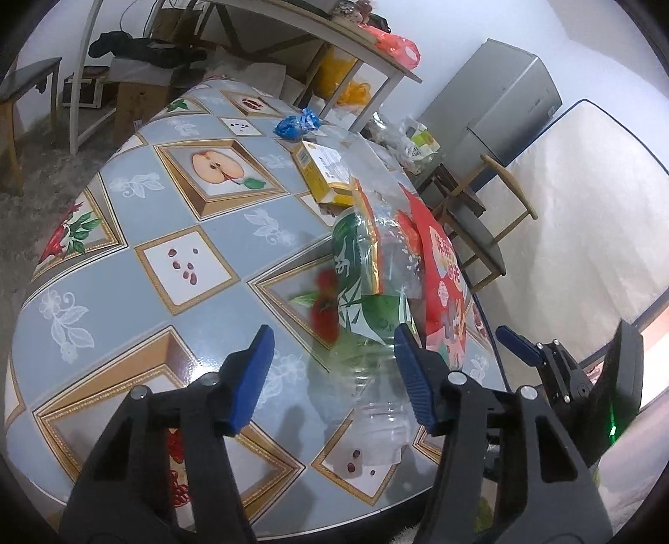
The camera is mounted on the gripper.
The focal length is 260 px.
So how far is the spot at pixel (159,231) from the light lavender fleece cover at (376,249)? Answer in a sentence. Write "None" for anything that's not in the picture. None
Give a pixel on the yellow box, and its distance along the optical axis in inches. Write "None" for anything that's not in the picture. (324,173), 12.9 inches
